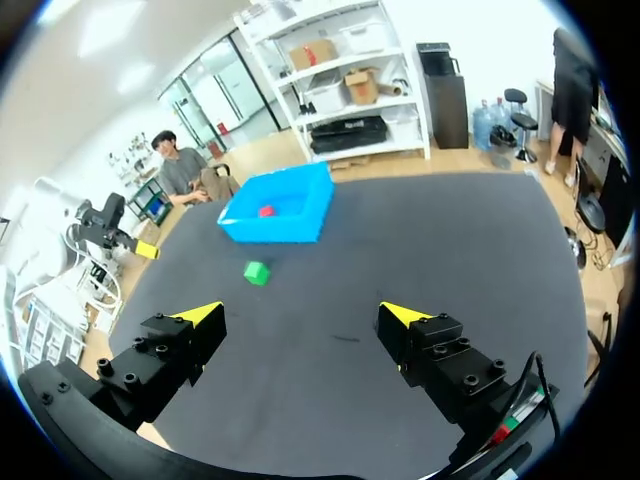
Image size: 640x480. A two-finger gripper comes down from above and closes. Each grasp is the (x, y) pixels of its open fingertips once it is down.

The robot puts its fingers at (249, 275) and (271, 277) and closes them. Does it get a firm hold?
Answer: Yes

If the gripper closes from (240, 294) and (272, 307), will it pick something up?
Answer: No

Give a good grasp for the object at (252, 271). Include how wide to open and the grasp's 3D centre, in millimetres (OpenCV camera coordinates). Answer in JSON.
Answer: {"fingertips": [[251, 290], [269, 262]], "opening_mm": 65, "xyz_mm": [-90, 81, 383]}

